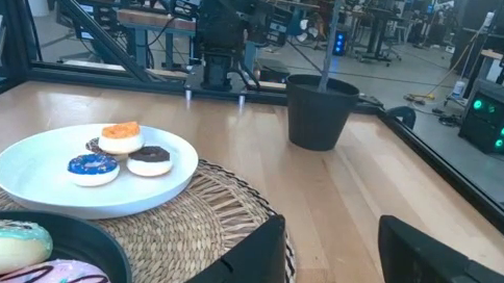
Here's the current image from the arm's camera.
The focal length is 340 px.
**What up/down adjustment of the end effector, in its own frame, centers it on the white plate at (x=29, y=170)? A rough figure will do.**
6 centimeters down

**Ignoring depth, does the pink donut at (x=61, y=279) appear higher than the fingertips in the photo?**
No

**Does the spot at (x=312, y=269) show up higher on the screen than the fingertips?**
No

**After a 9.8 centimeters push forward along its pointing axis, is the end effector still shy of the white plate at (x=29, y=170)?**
Yes

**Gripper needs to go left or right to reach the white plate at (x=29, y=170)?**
Left

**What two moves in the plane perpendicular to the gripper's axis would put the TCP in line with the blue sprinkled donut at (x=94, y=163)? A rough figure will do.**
22 centimeters to the left, then 5 centimeters down

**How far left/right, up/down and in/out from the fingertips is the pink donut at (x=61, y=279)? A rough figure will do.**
16 centimeters to the left, then 8 centimeters down, then 8 centimeters forward

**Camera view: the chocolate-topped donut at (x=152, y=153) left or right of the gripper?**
Left

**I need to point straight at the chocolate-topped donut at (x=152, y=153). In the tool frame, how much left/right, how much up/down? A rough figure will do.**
18 centimeters to the left, then 6 centimeters down

